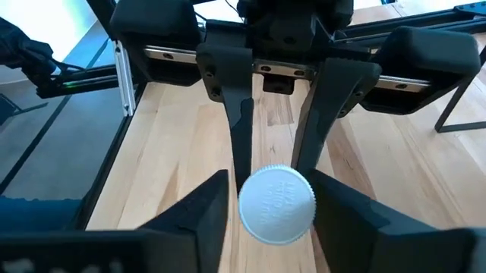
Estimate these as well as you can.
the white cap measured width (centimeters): 2.9
